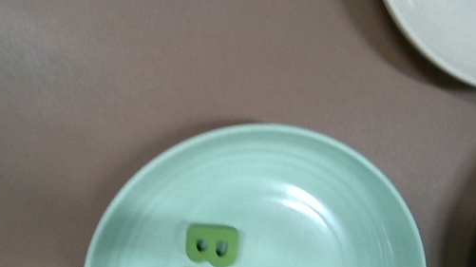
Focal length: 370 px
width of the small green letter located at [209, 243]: 0.03m
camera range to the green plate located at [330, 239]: 0.23m
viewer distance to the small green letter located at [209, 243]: 0.22m
